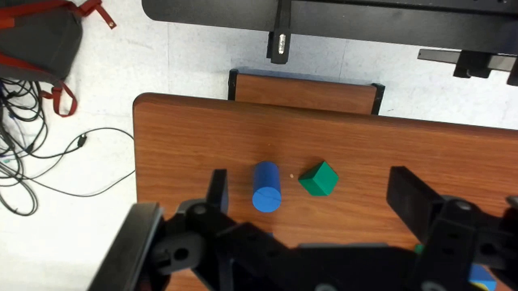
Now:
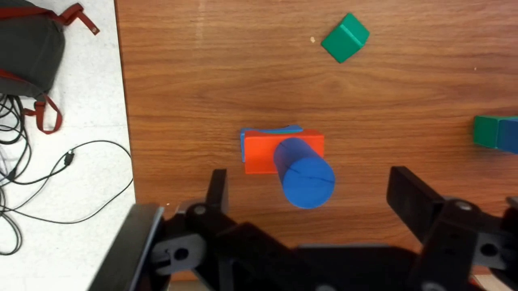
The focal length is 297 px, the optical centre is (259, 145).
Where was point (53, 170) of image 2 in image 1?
[67, 149]
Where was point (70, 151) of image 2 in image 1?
[83, 134]
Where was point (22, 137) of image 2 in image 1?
[39, 117]
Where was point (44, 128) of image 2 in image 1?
[60, 111]
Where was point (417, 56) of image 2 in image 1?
[377, 195]
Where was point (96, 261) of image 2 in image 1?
[102, 230]
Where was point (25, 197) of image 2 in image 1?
[42, 169]
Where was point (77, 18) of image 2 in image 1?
[96, 11]
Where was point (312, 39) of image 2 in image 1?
[292, 173]
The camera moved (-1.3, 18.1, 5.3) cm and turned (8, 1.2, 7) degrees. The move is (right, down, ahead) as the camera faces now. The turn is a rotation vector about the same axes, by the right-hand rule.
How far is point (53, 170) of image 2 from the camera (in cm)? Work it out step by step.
In image 1: (67, 149)
Lens distortion: small
With the camera's turn undone = (67, 149) rotated by (-8, -1.2, -7) degrees = (59, 216)
Disparity in y = 216 - 170 = 46 px
Pixels from centre = 216 - 145 = 71 px
Depth = (focal length * move down - pixels from centre * move ahead) / disparity = (297 * 18.1 - 71 * 5.3) / 46 = (5375.7 - 376.3) / 46 = 4999.4 / 46 = 108.7 cm
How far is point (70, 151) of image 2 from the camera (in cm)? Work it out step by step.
In image 1: (83, 134)
Lens distortion: small
With the camera's turn undone = (83, 134) rotated by (-8, -1.2, -7) degrees = (75, 198)
Disparity in y = 198 - 151 = 47 px
Pixels from centre = 198 - 145 = 53 px
Depth = (focal length * move down - pixels from centre * move ahead) / disparity = (297 * 18.1 - 53 * 5.3) / 47 = (5375.7 - 280.9) / 47 = 5094.8 / 47 = 108.4 cm
